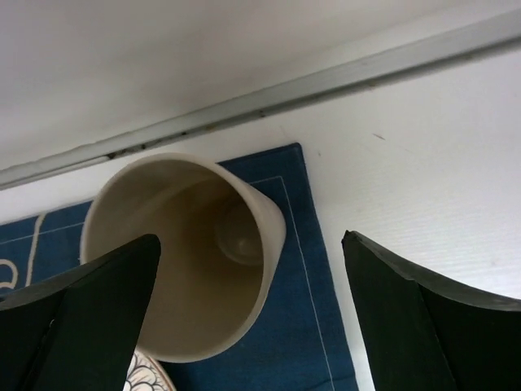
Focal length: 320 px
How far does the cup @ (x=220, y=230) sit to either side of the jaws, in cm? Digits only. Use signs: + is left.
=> 2.8
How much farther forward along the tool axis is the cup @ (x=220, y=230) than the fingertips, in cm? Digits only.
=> 6.7
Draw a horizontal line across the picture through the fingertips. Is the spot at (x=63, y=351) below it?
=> yes
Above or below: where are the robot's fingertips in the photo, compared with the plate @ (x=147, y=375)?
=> above
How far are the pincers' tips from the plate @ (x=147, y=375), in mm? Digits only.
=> 191
